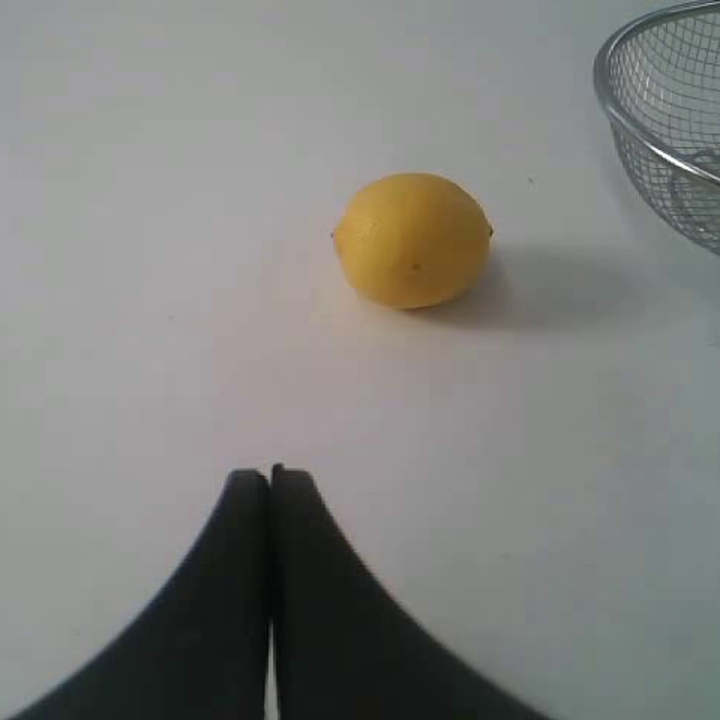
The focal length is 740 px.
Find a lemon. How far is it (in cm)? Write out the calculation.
Pixel: (411, 242)
Opposite edges: (342, 268), (484, 213)
Span in pixels = √((484 − 342)² + (268 − 213)²) = 152 px
Physical span ≈ 6.0 cm
Distance = focal length × physical span / span in pixels = 740 × 6.0 / 152 = 29.2 cm
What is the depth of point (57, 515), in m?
0.252
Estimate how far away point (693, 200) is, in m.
0.349
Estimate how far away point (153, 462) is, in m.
0.267
